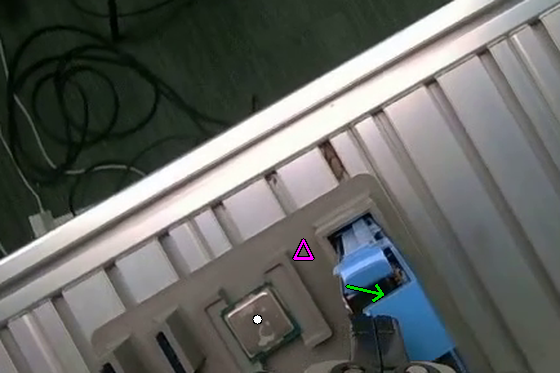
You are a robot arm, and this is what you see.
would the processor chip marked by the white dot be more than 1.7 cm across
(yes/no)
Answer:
yes
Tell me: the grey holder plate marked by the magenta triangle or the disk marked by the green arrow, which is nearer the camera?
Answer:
Weighing the grey holder plate marked by the magenta triangle against the disk marked by the green arrow for camera distance, the nearer is the disk.
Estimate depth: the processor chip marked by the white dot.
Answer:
Seen from the camera, the processor chip marked by the white dot lies at a depth of 31 cm.
